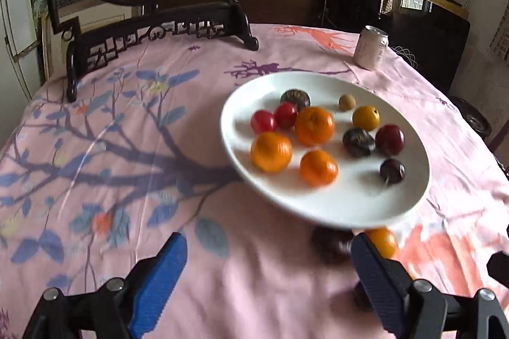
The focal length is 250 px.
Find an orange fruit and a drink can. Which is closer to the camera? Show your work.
Orange fruit: pixel (271, 151), depth: about 22.7 cm
Drink can: pixel (372, 42), depth: about 43.3 cm
Depths: 22.7 < 43.3
Closer to the camera: orange fruit
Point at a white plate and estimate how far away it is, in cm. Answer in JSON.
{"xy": [356, 201], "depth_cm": 24.1}
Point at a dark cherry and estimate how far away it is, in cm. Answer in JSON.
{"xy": [359, 142], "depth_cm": 26.9}
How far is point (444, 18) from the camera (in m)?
0.945
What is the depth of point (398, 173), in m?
0.245
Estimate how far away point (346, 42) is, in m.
0.584
